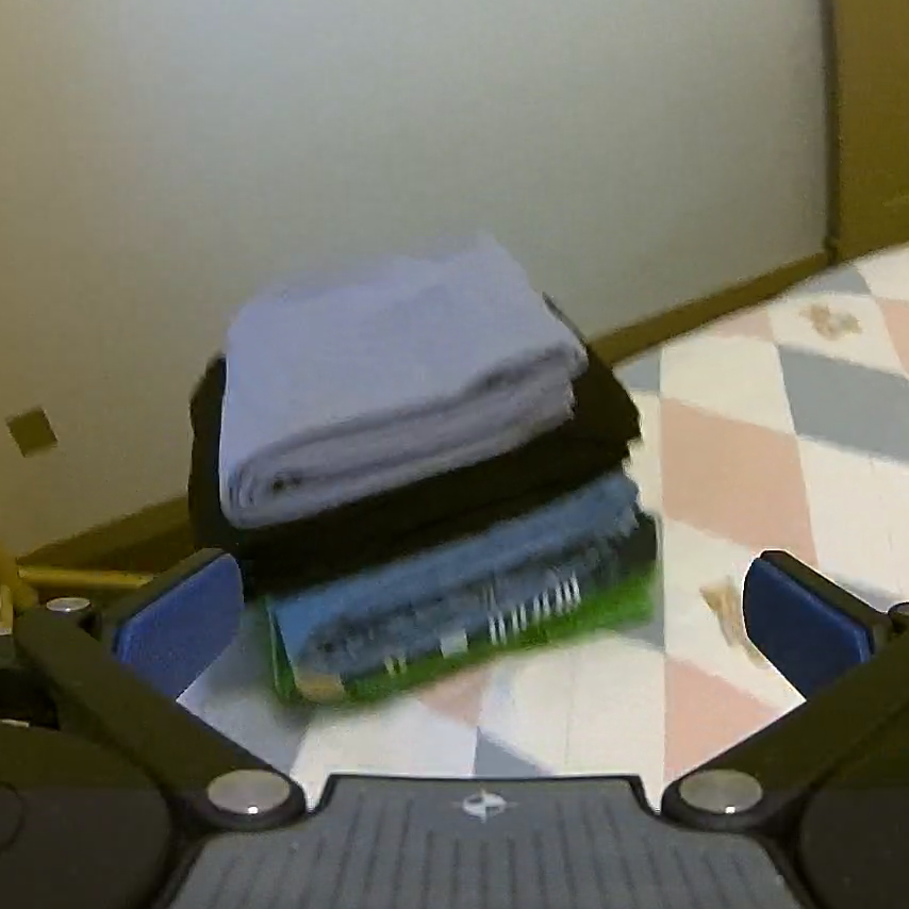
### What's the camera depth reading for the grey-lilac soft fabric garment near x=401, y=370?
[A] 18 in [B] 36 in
[A] 18 in

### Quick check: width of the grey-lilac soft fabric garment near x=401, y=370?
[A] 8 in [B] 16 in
[A] 8 in

